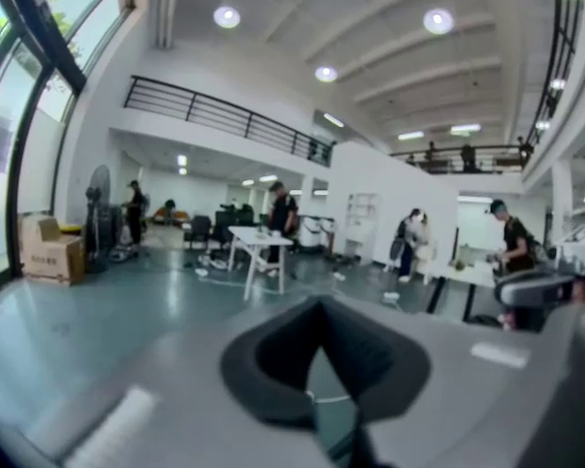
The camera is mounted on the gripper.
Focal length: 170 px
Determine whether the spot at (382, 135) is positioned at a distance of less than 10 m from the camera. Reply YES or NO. YES
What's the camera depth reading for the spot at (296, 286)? 2.63 m
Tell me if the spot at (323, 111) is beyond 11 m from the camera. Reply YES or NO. NO
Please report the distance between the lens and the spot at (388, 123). 6.47 m
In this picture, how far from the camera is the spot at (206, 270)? 2.77 m
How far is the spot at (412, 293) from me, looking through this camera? 2.45 m
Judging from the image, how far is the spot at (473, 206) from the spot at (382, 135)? 5.68 m
